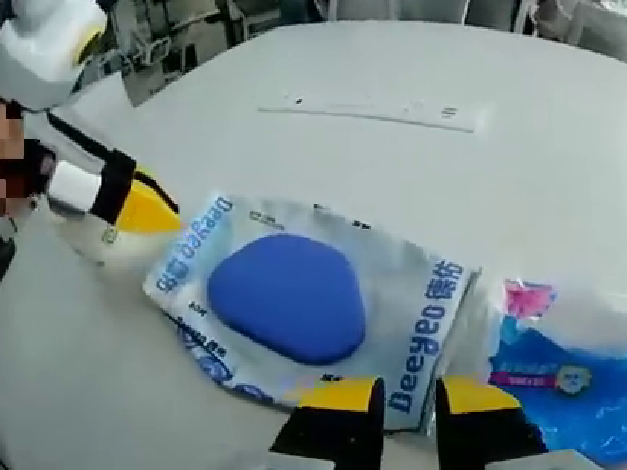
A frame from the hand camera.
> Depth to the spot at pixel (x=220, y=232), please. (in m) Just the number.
0.251
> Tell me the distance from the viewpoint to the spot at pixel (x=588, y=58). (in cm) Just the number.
48.9
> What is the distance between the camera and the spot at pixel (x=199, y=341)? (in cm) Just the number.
19.6
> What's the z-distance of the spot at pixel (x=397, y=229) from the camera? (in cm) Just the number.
23.2
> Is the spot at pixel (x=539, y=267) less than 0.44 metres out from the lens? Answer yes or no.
Yes.
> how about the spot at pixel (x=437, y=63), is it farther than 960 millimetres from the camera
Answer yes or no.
No.
